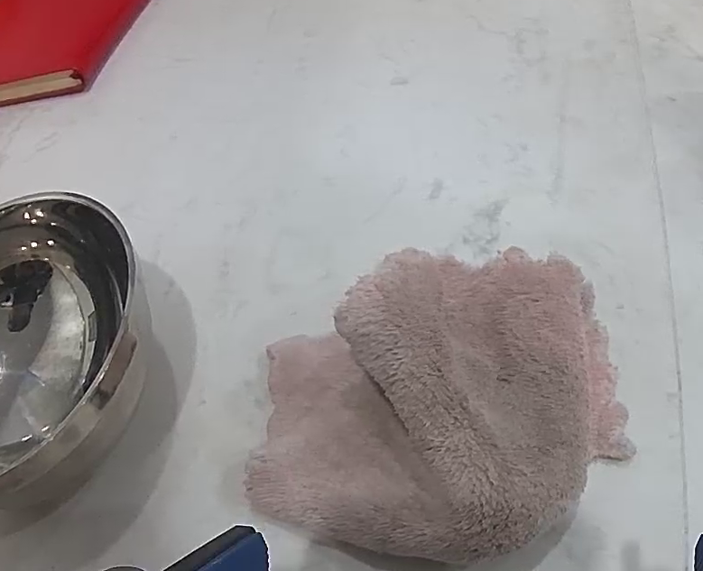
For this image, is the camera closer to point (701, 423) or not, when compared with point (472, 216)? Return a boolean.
True
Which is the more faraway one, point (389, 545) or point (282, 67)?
Probably point (282, 67).
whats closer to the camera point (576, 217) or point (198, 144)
That would be point (576, 217).
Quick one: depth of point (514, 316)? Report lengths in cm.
Somewhere near 24.5 centimeters.
